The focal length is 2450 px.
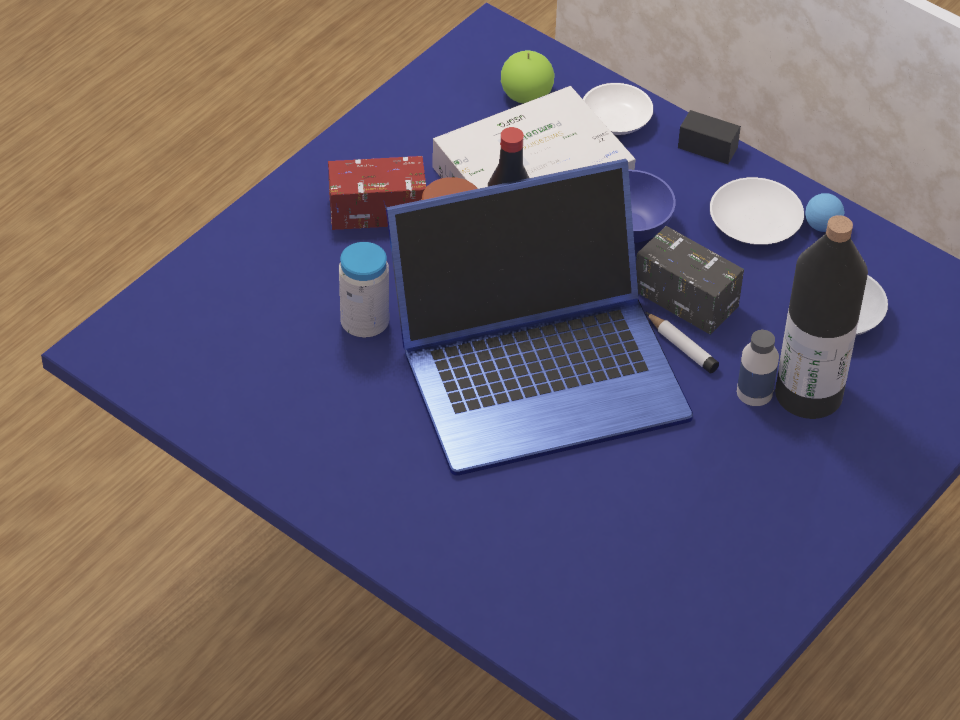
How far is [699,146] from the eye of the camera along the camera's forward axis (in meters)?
3.45

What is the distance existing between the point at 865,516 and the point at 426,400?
22.60 inches

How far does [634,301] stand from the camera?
3260mm

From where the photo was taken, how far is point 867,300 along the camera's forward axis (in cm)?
327.2

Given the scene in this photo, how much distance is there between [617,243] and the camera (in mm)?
3221

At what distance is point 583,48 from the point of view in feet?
12.83

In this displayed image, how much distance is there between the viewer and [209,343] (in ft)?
10.53

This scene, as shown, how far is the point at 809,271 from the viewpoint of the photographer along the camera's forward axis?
2.98 metres

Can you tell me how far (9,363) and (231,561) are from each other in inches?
21.90

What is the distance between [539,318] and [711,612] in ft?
1.66

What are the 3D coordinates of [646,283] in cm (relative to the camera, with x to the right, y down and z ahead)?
(22.2, -10.2, 326.0)

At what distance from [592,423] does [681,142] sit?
0.54 meters

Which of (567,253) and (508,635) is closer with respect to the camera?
(508,635)

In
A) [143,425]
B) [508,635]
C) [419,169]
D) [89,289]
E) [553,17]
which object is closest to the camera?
[508,635]

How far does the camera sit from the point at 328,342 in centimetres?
321.6

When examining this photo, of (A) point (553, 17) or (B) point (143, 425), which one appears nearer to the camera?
(B) point (143, 425)

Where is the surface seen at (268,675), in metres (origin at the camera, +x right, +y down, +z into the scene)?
(-0.312, 0.465, 3.608)
